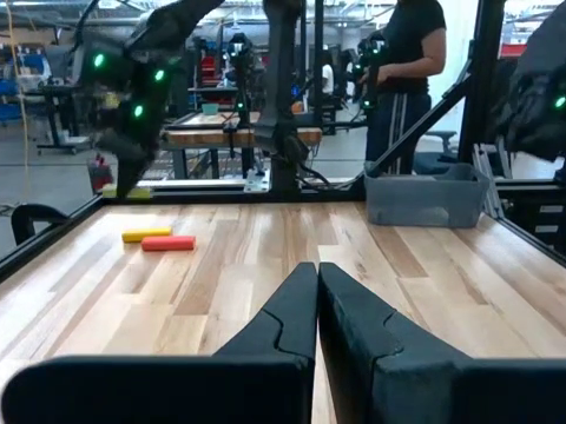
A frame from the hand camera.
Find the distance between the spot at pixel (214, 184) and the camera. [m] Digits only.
0.812

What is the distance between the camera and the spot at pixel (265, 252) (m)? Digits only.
0.544

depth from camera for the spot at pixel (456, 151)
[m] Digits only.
0.746

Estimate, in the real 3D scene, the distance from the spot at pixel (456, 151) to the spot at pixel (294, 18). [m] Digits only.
0.397

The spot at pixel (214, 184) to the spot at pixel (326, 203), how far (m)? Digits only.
0.244

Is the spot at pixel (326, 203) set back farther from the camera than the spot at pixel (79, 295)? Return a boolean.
true

